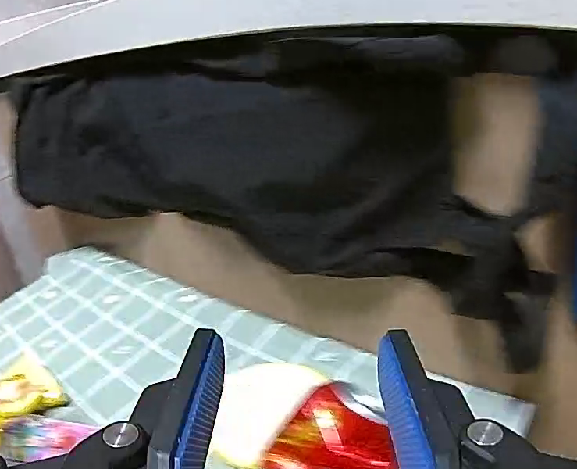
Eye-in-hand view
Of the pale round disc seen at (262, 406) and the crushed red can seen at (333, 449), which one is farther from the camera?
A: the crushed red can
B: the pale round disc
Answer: B
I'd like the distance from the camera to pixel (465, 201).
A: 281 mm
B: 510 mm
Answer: A
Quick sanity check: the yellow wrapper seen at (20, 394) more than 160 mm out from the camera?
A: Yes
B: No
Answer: A
